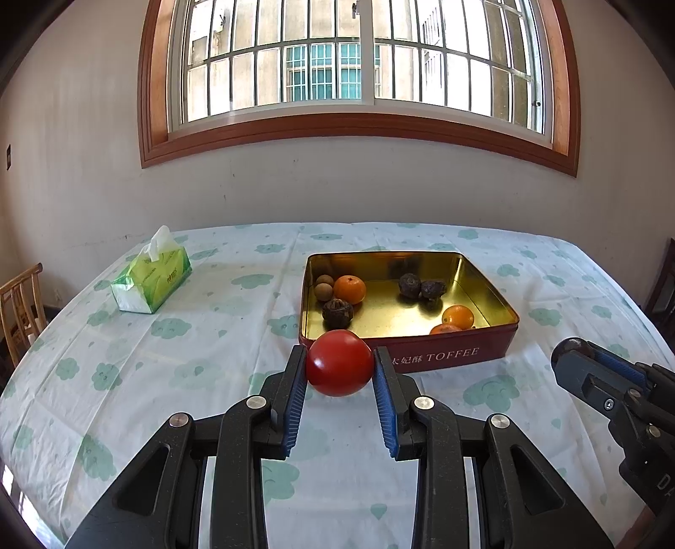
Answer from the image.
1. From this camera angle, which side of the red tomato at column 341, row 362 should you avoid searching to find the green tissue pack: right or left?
right
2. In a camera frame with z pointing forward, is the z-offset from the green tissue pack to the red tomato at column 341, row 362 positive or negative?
negative
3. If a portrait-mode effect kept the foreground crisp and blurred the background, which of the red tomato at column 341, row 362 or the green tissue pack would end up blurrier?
the green tissue pack
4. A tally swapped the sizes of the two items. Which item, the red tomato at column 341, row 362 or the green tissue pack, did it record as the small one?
the green tissue pack
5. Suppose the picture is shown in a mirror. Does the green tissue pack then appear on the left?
no
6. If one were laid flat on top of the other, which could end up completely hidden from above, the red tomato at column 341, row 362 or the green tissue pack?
the red tomato
